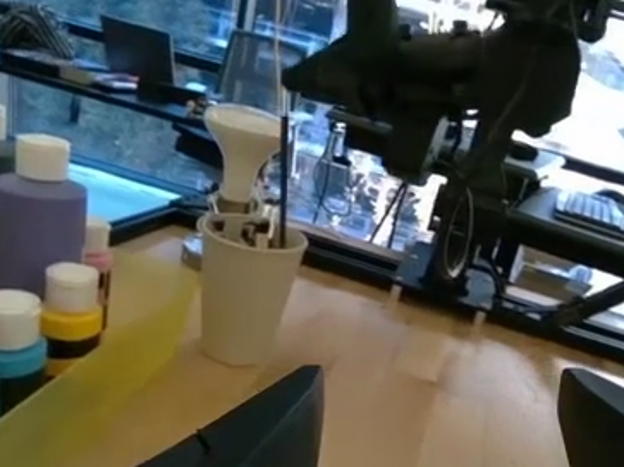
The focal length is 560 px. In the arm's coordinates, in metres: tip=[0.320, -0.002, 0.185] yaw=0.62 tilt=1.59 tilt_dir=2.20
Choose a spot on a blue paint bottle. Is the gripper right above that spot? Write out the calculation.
Blue paint bottle: at (11, 345)
Spot straight below the gripper: below the picture
Offset right in the picture ≈ -0.172 m
Offset up in the picture ≈ 0.150 m
Picture right, in the arm's axes = (cos(yaw), sin(yaw)) = (cos(0.62), sin(0.62)) = (0.814, 0.581)
Picture up, in the arm's axes = (-sin(yaw), cos(yaw)) = (-0.581, 0.814)
Move = offset right × picture right + offset up × picture up = -0.172 × (0.814, 0.581) + 0.150 × (-0.581, 0.814) = (-0.227, 0.022) m
Target = tip + move = (0.320, -0.002) + (-0.227, 0.022) = (0.093, 0.020) m
Length of the move = √((-0.227)² + 0.022²) = 0.228 m
Lined up (within 0.02 m)? 0.228 ≥ 0.02, so no
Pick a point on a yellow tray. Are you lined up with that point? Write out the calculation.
Yellow tray: at (42, 435)
Spot straight below the gripper: below the picture
Offset right in the picture ≈ -0.150 m
Offset up in the picture ≈ 0.144 m
Picture right, in the arm's axes = (cos(yaw), sin(yaw)) = (cos(0.62), sin(0.62)) = (0.814, 0.581)
Picture up, in the arm's axes = (-sin(yaw), cos(yaw)) = (-0.581, 0.814)
Move = offset right × picture right + offset up × picture up = -0.150 × (0.814, 0.581) + 0.144 × (-0.581, 0.814) = (-0.206, 0.030) m
Target = tip + move = (0.320, -0.002) + (-0.206, 0.030) = (0.114, 0.028) m
Length of the move = √((-0.206)² + 0.030²) = 0.208 m
Lined up (within 0.02 m)? 0.208 ≥ 0.02, so no
